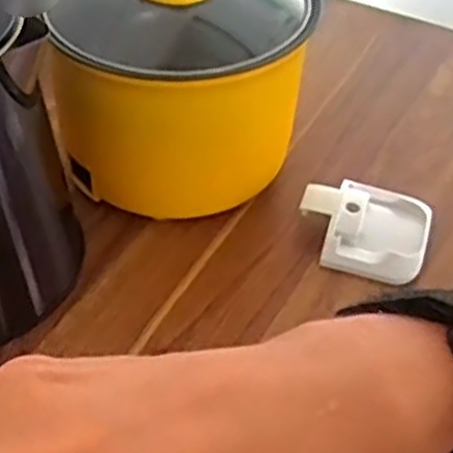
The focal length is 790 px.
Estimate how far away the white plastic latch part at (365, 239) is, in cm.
49.8
